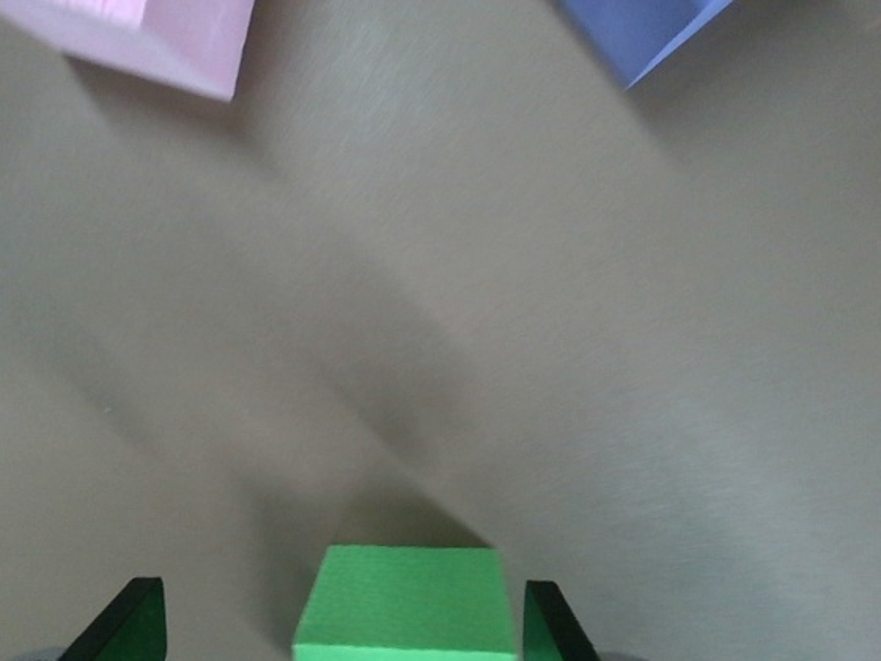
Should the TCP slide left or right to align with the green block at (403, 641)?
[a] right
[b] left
[a] right
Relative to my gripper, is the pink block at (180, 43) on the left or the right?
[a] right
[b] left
[b] left
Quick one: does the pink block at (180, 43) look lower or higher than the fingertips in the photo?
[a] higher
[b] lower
[a] higher
